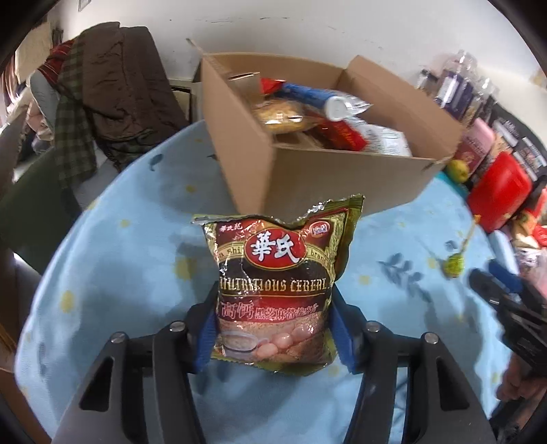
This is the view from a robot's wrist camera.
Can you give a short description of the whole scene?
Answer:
A black gripper holds a shiny packet of cereal above a table covered with a light blue patterned cloth. Behind it is an open cardboard box filled with colorful packages, with a chair draped in clothing on the left and assorted containers on the right.
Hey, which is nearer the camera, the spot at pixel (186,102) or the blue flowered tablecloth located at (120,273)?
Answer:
blue flowered tablecloth located at (120,273)
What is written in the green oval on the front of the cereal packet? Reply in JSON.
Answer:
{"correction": "The oval on the front of the packet is red, not green", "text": "華氏"}
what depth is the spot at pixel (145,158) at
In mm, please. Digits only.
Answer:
165
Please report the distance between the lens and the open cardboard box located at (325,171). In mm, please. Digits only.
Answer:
100
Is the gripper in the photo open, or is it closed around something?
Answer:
Closed around a packet
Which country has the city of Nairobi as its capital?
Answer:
Nairobi is the capital of Kenya.
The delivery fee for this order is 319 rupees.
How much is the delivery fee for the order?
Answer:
319 rupees
